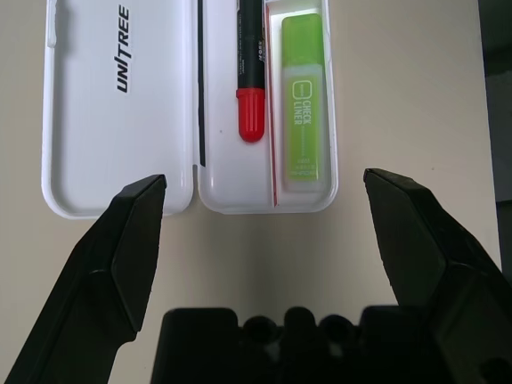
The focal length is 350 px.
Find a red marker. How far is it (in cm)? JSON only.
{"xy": [251, 45], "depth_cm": 22.4}
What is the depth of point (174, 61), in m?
0.231
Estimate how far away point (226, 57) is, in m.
0.240
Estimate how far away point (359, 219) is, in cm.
20.8
